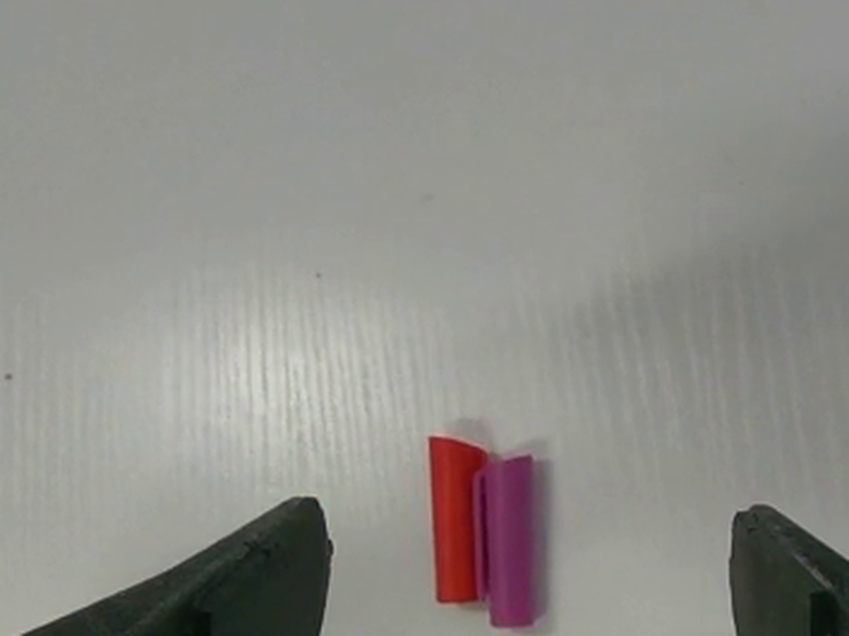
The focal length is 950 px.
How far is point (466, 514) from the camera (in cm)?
23.6
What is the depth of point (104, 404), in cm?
27.8
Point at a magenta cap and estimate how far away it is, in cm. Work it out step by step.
Pixel: (507, 486)
Opposite edges: (504, 460), (509, 628)
Span in the image = √((509 - 504)² + (628 - 460)²) = 168 px
Real span ≈ 4.1 cm
Depth = focal length · real span / span in the image = 950 · 4.1 / 168 = 23.2 cm
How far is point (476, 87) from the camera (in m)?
0.26
